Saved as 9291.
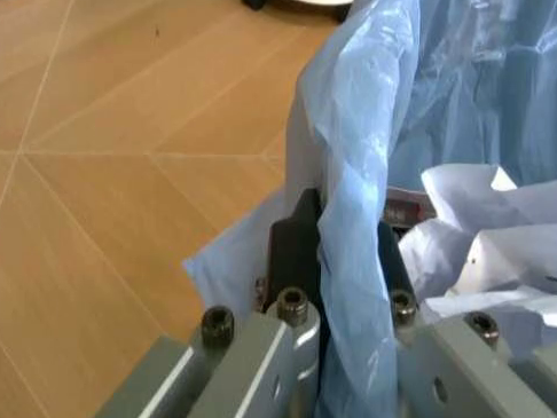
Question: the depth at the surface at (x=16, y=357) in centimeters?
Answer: Approx. 47.5 centimeters.

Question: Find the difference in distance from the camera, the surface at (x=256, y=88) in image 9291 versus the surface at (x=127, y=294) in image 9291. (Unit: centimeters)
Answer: Approx. 23.9 centimeters.

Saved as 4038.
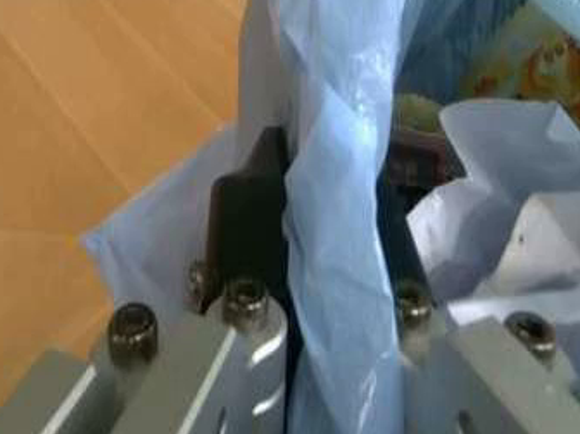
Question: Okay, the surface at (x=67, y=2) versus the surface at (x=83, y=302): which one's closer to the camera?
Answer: The surface at (x=83, y=302).

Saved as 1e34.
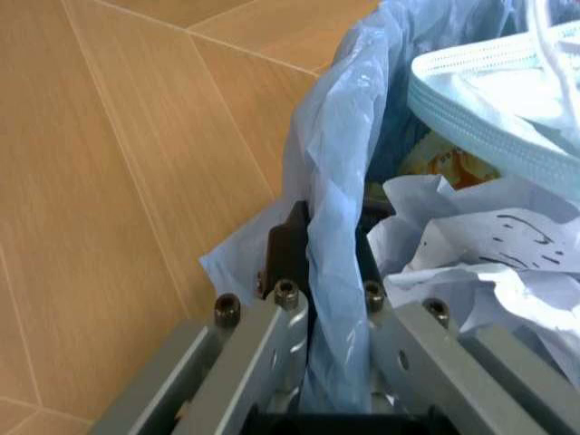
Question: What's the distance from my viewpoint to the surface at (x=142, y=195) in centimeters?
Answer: Approx. 36.9 centimeters.

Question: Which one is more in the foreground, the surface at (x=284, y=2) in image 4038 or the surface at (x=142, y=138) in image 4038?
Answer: The surface at (x=284, y=2) in image 4038.

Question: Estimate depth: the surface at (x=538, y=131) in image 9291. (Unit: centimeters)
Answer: Approx. 17.9 centimeters.

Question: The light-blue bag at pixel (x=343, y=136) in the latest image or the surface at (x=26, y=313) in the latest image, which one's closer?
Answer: The light-blue bag at pixel (x=343, y=136) in the latest image.

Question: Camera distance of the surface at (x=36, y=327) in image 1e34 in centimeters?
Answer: Approx. 30.8 centimeters.

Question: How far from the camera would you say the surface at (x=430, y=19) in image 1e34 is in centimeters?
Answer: Approx. 14.9 centimeters.

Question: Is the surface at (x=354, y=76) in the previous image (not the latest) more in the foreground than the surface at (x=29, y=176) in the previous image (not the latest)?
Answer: Yep.

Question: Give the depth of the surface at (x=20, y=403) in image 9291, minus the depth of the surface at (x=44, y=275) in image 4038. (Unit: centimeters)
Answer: -11.3 centimeters.

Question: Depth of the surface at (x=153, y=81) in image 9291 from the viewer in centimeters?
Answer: Approx. 74.1 centimeters.

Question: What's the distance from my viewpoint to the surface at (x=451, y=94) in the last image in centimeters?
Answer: Approx. 12.3 centimeters.

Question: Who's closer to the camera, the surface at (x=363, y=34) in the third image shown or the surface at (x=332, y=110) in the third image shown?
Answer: The surface at (x=332, y=110) in the third image shown.

